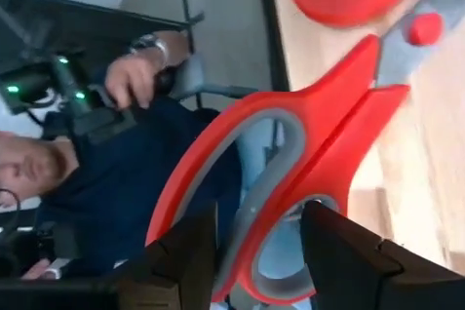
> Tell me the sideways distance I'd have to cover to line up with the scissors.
Right: 2.1 centimetres
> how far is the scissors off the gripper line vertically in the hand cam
Up: 3.3 centimetres
